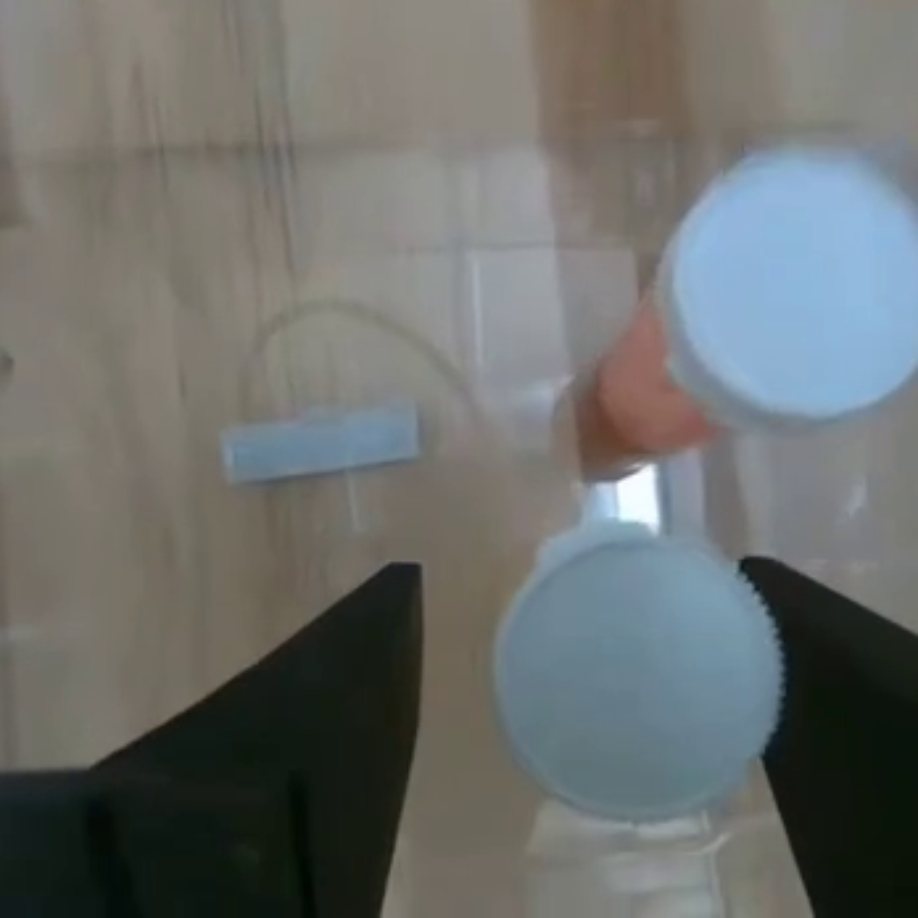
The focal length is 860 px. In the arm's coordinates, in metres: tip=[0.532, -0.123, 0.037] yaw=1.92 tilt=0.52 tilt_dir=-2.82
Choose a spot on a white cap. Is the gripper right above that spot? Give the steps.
White cap: pixel (637, 650)
Where the gripper would land: (557, 593)
Gap right in the image: about 0.004 m
Gap up in the image: about -0.005 m
Image right, in the arm's axes = (cos(yaw), sin(yaw)) = (cos(1.92), sin(1.92)) = (-0.342, 0.940)
Image up, in the arm's axes = (-sin(yaw), cos(yaw)) = (-0.940, -0.342)
Move = gap right * image right + gap up * image up = 0.004 * (-0.342, 0.940) + (-0.005) * (-0.940, -0.342) = (0.003, 0.005) m
Goal = tip + move = (0.532, -0.123) + (0.003, 0.005) = (0.535, -0.118) m
Distance to move = sqrt(0.003^2 + 0.005^2) = 0.006 m
Lined up (within 0.02 m)? 0.006 < 0.02, so yes
